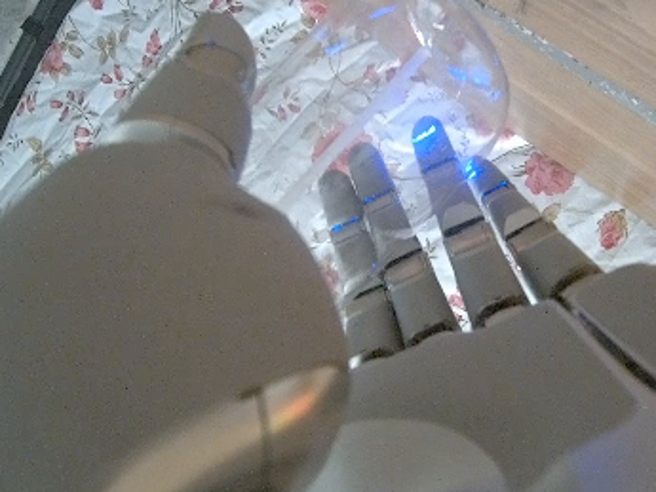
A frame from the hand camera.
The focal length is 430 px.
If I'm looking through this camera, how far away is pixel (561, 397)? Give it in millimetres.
It's about 55 mm away.
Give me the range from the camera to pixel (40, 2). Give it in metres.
0.812 m from the camera.
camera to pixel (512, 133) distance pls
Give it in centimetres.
Estimated at 49.6 cm.
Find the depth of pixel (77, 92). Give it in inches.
Estimated at 29.8 in.
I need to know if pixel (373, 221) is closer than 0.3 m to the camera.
yes
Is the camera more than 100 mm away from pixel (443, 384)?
no
